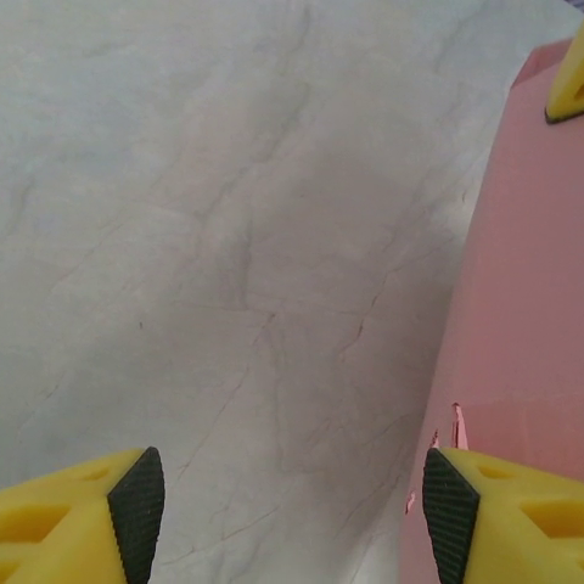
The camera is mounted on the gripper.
* **TCP delta to the pink sheet at (551,330):** Right by 0.05 meters; up by 0.02 meters; forward by 0.02 meters
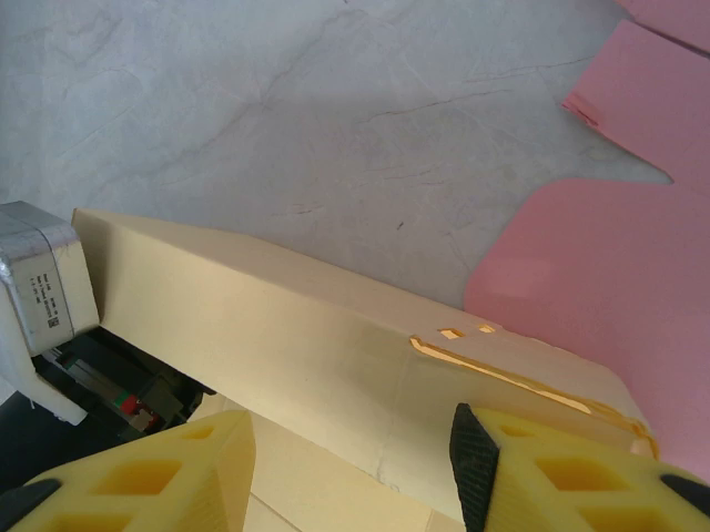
* **TCP delta to the paper box at (300,331):** Left by 0.01 meters; up by 0.01 meters; forward by 0.03 meters
